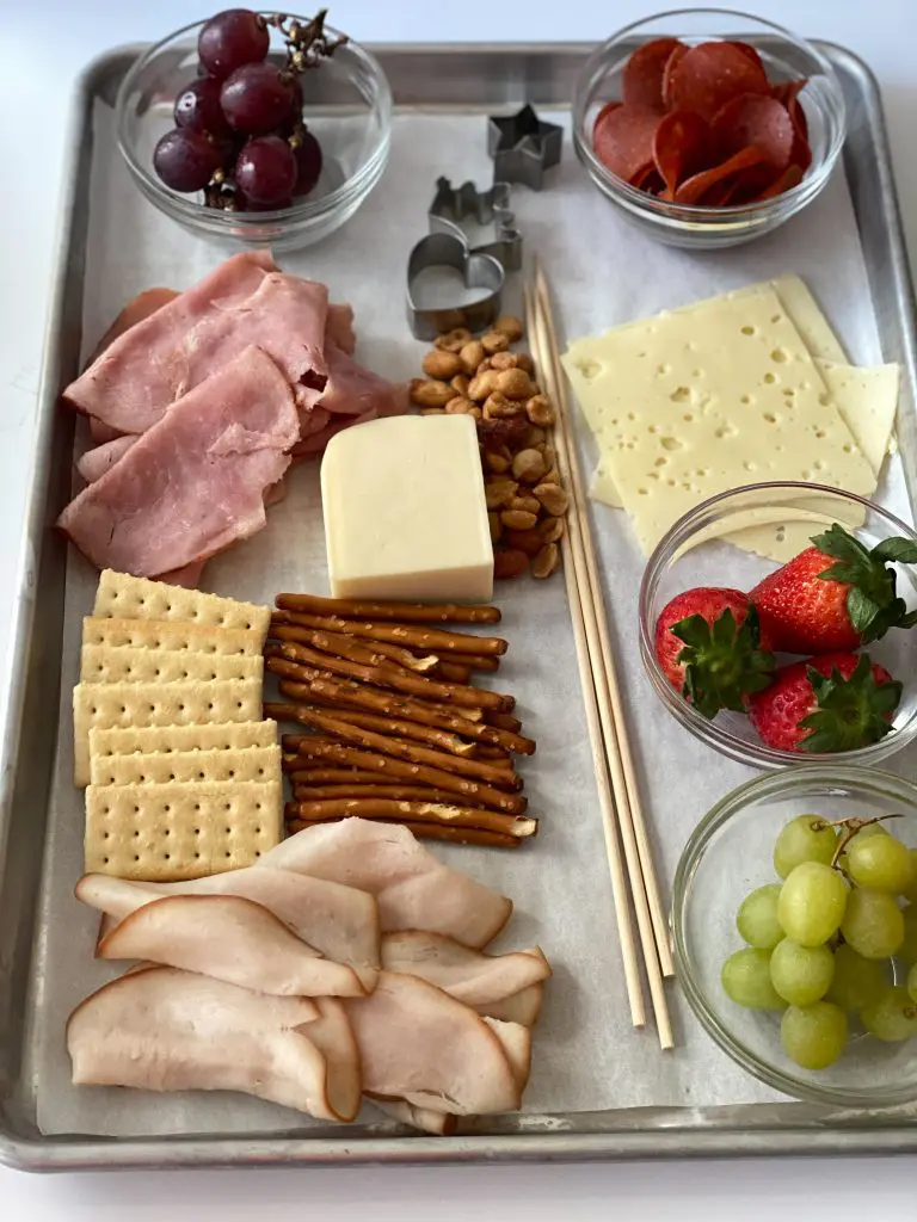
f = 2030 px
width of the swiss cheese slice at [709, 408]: 3.1 inches
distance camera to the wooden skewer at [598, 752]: 21.9 inches
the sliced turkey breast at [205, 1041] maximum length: 2.8 inches
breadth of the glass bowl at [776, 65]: 3.4 inches
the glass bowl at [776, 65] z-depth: 26.3 inches
